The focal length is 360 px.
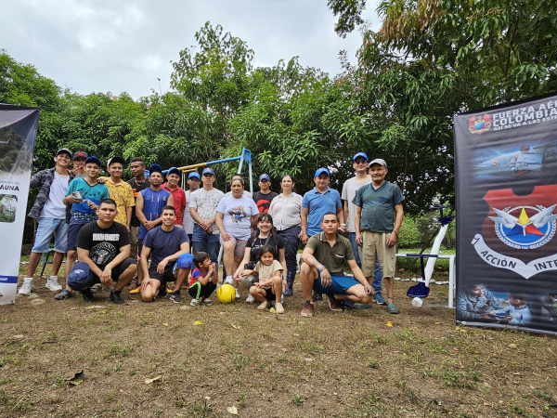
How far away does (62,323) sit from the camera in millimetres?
3196

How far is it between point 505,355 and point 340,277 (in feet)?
5.55

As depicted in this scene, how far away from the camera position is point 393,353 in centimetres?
277

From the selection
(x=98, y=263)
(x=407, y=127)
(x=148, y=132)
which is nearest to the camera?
(x=98, y=263)

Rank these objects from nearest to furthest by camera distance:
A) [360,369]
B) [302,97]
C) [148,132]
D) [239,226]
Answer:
[360,369] < [239,226] < [302,97] < [148,132]

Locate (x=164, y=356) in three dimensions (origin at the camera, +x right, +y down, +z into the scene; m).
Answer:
(-0.81, 1.04, 2.51)

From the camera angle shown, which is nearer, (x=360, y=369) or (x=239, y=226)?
(x=360, y=369)

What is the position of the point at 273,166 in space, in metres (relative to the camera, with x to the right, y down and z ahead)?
(-0.14, -1.04, 8.88)

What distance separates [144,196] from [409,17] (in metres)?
5.56

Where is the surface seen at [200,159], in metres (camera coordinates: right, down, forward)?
(-2.78, -1.75, 12.57)

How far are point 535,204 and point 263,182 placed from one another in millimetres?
3453

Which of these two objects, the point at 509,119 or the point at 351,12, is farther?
the point at 351,12

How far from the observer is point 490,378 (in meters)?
2.42

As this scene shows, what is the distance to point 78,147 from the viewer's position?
12767 millimetres

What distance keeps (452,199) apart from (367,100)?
3.47 meters

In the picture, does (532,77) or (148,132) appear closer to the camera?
(532,77)

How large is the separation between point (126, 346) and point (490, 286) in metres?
3.33

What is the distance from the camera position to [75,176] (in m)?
5.14

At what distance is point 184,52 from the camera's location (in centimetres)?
1768

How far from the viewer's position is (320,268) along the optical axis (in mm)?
3896

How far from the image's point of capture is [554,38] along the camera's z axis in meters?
5.91

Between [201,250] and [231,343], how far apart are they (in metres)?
2.51

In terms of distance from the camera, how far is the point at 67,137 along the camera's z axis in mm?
13338
